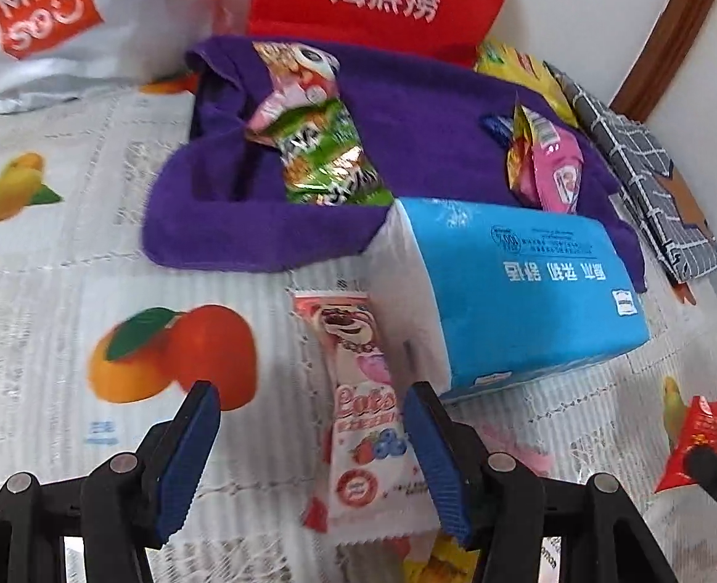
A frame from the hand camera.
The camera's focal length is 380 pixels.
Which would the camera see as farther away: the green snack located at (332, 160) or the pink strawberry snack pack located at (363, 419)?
My answer is the green snack.
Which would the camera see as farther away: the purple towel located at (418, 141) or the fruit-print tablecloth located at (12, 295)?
My answer is the purple towel.
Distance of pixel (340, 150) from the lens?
Roughly 18.9 cm from the viewpoint.
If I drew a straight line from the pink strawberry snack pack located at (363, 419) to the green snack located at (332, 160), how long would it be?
Estimated: 13.1 cm.
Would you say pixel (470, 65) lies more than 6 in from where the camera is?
Yes
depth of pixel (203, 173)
Maybe 17.5 cm.
